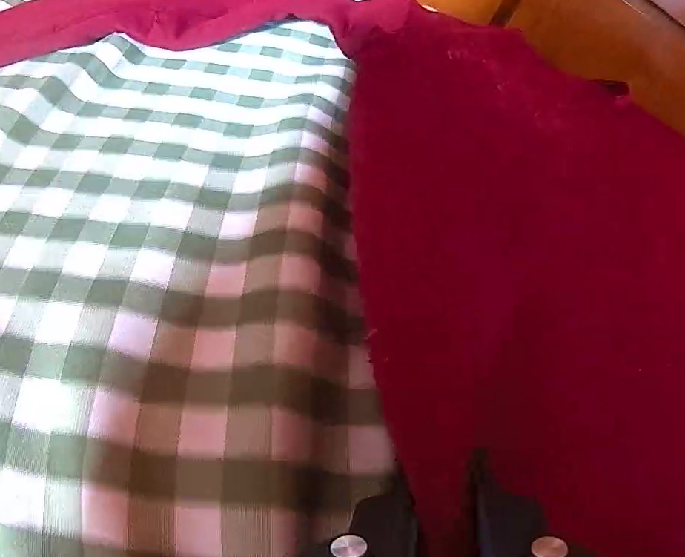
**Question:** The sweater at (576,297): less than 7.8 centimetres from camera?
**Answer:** nope

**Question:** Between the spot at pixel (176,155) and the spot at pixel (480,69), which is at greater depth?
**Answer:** spot at pixel (480,69)

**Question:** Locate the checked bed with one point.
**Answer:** (72,297)

